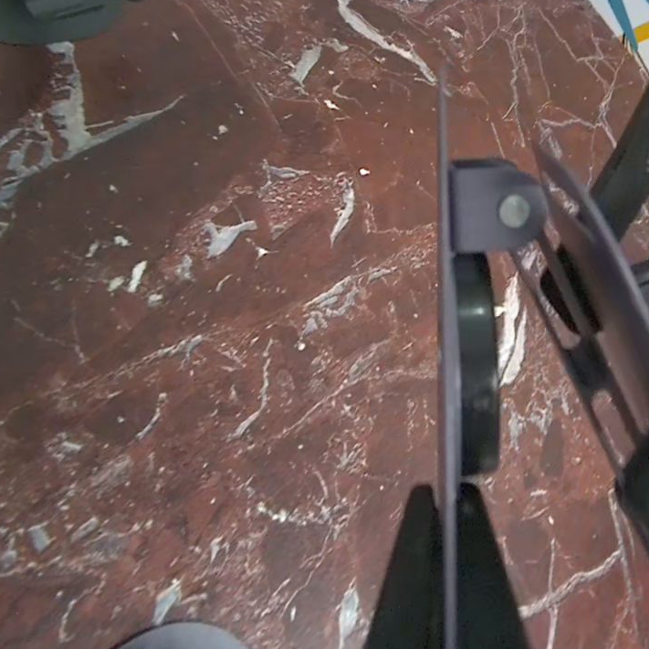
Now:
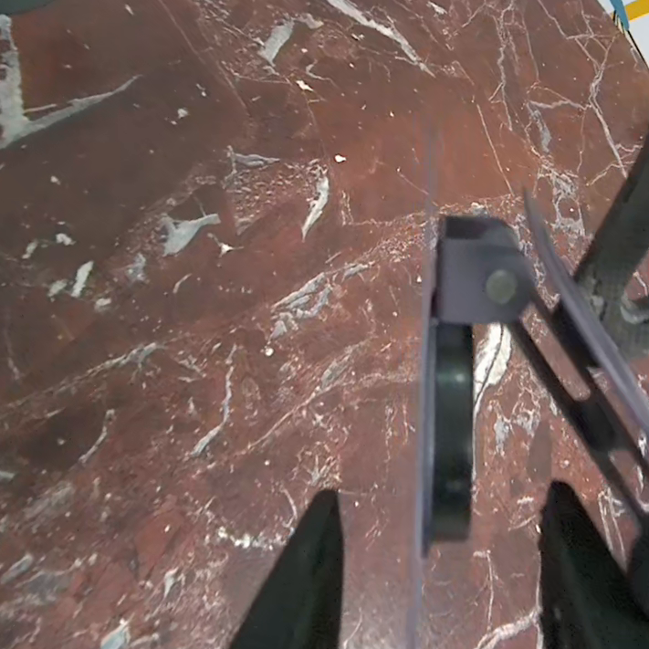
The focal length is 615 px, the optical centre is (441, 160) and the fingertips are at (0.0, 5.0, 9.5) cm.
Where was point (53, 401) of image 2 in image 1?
[114, 383]
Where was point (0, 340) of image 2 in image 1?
[68, 328]
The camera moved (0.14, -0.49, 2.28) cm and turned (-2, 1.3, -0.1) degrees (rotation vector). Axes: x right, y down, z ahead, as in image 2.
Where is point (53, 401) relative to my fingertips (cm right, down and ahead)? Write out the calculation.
Match in image 1: (114, 383)
Lens distortion: small
Corrected for the turn = (114, 383) rotated by (2, -1.3, 0.1) degrees = (100, 361)
Parallax in x = 100 − 53 = 47 px
Pixels from centre = 100 − 441 = -341 px
Depth = (focal length × move right − pixels from centre × move ahead) / parallax = (615 × 0.14 − (-341) × 2.28) / 47 = (86.1 − (-777.48)) / 47 = 863.58 / 47 = 18.4 cm
Right of the camera ≈ -11.6 cm
Down from the camera ≈ 6.8 cm
From the fingertips = (right, down, depth) − fingertips = (-11.6, 6.8, 18.4) − (0.0, 5.0, 9.5) = (-11.6, 1.8, 8.9) cm
Between the fingers? no
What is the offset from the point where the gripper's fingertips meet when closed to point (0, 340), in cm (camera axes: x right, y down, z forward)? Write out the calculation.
Match in image 1: (68, 328)
Lens distortion: small
Corrected for the turn = (68, 328) rotated by (2, -1.3, 0.1) degrees = (52, 307)
Parallax in x = 52 − 0 = 52 px
Pixels from centre = 52 − 441 = -389 px
Depth = (focal length × move right − pixels from centre × move ahead) / parallax = (615 × 0.14 − (-389) × 2.28) / 52 = (86.1 − (-886.92)) / 52 = 973.02 / 52 = 18.7 cm
Right of the camera ≈ -13.4 cm
Down from the camera ≈ 5.1 cm
From the fingertips = (right, down, depth) − fingertips = (-13.4, 5.1, 18.7) − (0.0, 5.0, 9.5) = (-13.4, 0.1, 9.2) cm
Between the fingers? no
